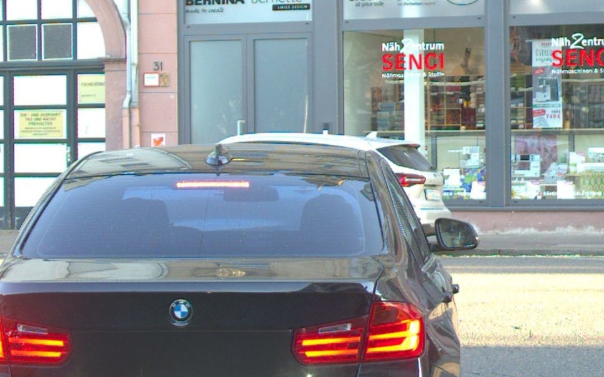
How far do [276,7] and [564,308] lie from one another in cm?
1456

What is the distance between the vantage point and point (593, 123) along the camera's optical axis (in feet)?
102

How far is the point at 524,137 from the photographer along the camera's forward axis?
28.5m

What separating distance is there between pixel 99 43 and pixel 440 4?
5.26m

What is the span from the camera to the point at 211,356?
6.76 meters

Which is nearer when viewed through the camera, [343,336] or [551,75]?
[343,336]

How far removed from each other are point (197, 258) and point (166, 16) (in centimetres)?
2365

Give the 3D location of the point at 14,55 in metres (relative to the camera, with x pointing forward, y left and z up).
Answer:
(31.64, 4.22, 1.94)

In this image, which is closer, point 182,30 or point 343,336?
point 343,336

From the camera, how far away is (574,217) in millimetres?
28178

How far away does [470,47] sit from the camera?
32.3m

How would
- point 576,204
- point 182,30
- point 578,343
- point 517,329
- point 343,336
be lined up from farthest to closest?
point 182,30 > point 576,204 > point 517,329 > point 578,343 > point 343,336

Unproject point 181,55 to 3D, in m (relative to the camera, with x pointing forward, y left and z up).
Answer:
(30.30, 1.70, 1.87)

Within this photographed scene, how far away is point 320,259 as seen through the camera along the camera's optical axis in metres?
6.97

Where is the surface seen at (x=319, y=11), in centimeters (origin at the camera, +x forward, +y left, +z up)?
(2977, -24, 244)

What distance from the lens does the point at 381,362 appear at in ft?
22.3

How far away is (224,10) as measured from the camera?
30308 mm

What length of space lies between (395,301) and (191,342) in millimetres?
673

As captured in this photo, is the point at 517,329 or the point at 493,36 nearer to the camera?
the point at 517,329

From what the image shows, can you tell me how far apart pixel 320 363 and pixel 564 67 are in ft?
74.3

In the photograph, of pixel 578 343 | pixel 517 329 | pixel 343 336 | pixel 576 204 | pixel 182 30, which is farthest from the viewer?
pixel 182 30

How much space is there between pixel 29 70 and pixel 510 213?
7687 mm

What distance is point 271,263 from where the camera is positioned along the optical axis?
23.1 feet
